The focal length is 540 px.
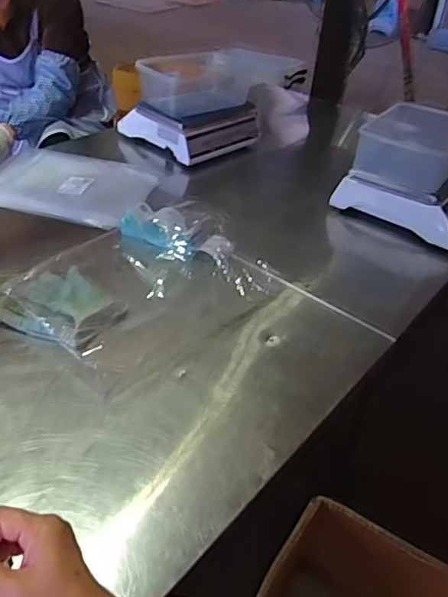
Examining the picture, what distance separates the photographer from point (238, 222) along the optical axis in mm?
1429

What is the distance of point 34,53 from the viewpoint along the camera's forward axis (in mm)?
1461

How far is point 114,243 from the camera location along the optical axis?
950 mm

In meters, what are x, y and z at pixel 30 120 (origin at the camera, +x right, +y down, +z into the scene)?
(-0.529, -0.488, 1.439)

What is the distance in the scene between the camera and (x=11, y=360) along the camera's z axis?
30.70 inches

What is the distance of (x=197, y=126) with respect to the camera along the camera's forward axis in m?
1.320

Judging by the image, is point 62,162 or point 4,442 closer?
point 4,442

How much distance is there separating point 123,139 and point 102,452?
3.359ft

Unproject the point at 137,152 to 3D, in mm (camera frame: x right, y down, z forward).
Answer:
(-238, -401, 1452)

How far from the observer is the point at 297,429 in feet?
2.379

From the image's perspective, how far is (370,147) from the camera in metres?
1.129

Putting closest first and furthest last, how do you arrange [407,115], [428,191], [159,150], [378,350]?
[378,350] < [428,191] < [407,115] < [159,150]

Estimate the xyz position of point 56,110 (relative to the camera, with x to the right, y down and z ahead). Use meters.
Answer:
(-0.476, -0.536, 1.498)

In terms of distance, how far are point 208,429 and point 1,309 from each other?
0.383 m

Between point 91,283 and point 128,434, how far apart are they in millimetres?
303

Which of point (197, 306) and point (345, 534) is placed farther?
point (197, 306)

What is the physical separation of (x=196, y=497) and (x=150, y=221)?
573 mm

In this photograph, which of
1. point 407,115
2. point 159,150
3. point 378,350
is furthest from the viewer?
point 159,150

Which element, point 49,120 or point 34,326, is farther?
point 49,120

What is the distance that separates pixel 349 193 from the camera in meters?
1.199

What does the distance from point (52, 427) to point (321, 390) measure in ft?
1.217

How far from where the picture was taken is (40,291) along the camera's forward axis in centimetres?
87.0

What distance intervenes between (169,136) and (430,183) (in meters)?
0.631
